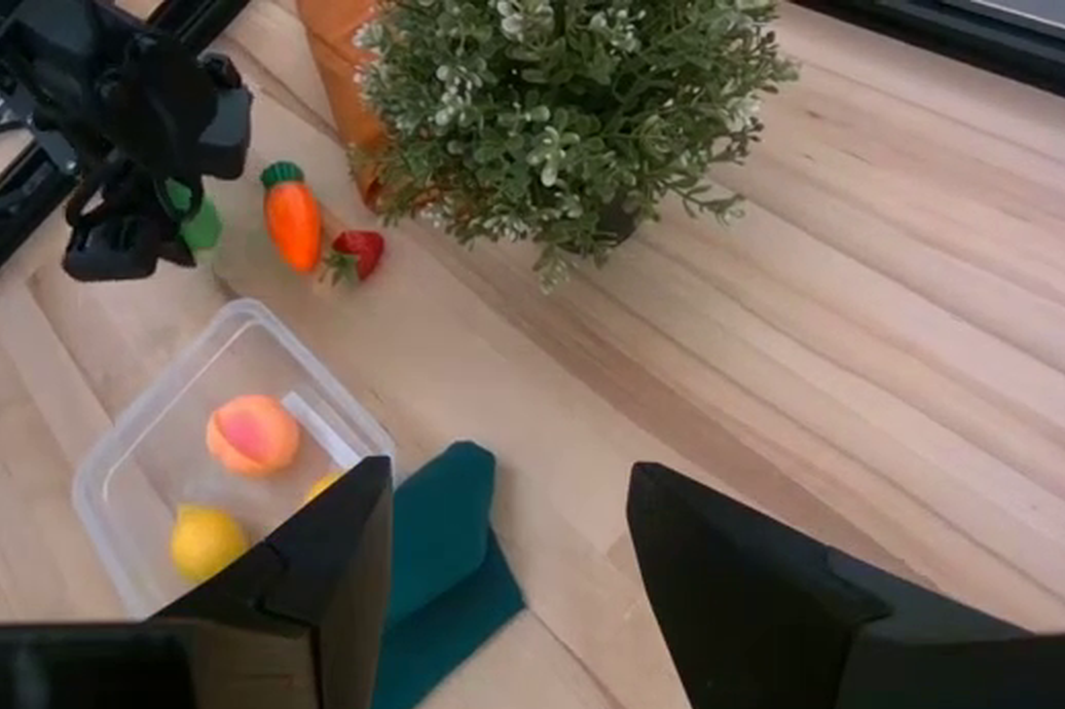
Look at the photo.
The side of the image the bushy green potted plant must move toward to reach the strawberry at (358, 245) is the left.
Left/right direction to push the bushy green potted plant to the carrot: left.
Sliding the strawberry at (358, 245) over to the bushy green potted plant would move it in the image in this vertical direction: up.
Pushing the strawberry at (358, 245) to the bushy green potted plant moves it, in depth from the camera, closer
